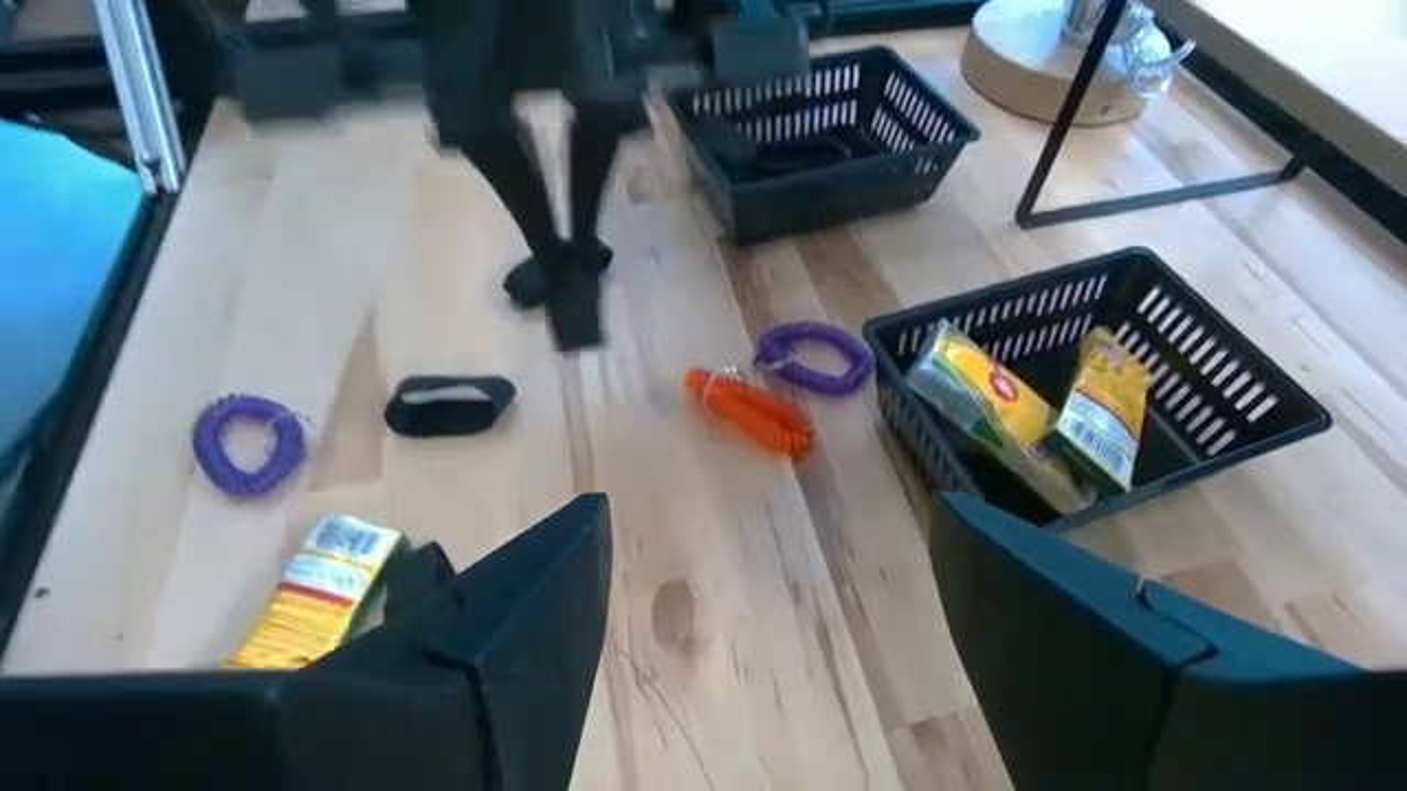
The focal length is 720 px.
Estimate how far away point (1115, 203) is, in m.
0.448
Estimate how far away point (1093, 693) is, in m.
0.069
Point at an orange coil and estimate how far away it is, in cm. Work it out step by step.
Position in the image: (770, 418)
Edge pixels: (685, 382), (811, 439)
Apparent span = sqrt((811 - 685)^2 + (439 - 382)^2) = 138 px
True span: about 6.5 cm
Distance = focal length * true span / apparent span = 720 * 6.5 / 138 = 33.9 cm
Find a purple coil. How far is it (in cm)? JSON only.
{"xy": [247, 484], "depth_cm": 30.6}
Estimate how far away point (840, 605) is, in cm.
28.5
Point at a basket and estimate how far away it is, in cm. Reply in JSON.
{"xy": [1234, 409], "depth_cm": 31.0}
